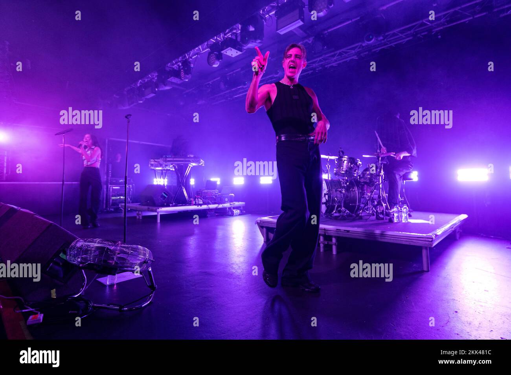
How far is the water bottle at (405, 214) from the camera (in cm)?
443.0
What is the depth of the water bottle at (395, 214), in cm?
444.9
